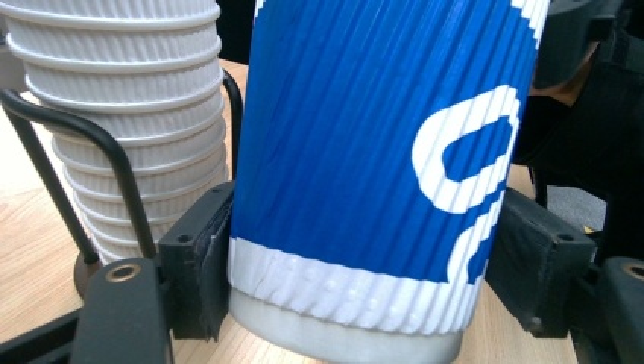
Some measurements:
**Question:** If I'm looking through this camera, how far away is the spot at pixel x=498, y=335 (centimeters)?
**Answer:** The camera is 21.0 centimeters from the spot at pixel x=498, y=335.

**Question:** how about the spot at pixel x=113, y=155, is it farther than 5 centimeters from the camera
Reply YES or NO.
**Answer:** YES

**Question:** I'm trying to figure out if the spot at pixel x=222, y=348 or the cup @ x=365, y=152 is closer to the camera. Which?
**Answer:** That's the cup @ x=365, y=152.

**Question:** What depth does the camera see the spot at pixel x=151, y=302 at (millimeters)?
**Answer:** About 56 millimeters.

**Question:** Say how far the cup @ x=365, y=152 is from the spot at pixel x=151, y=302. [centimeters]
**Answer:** roughly 4.5 centimeters

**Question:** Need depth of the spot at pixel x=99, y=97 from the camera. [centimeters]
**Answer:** It's roughly 12.0 centimeters from the lens.

